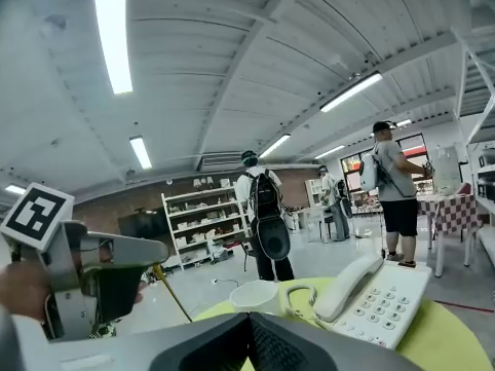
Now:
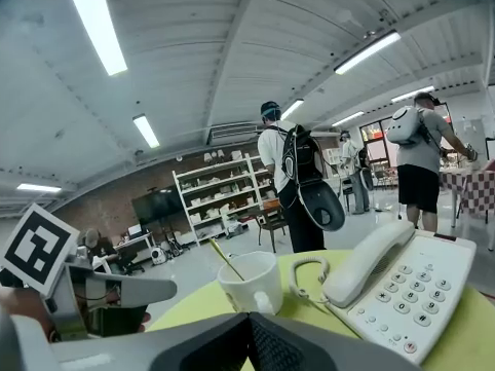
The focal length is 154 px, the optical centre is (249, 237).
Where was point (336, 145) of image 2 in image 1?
[318, 176]
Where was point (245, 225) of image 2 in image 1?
[231, 251]
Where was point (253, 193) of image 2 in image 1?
[239, 220]
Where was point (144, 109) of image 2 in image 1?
[141, 131]
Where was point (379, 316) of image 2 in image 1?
[357, 325]
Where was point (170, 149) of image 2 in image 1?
[161, 172]
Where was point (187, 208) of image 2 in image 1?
[173, 231]
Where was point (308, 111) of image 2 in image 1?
[294, 145]
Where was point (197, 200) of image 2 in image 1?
[184, 224]
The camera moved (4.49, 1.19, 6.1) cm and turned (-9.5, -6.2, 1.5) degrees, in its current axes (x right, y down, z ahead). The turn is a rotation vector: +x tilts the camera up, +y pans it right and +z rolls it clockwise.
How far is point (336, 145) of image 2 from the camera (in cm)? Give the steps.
In image 1: (318, 176)
Lens distortion: too large to triangulate
Depth ≈ 444.6 cm
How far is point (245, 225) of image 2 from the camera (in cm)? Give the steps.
In image 1: (231, 251)
Lens distortion: small
Corrected for the turn = (231, 251) rotated by (9.5, 6.2, -1.5) degrees = (248, 226)
Parallax in x = 248 - 245 = 3 px, too small to triangulate
Depth ≈ 393.1 cm
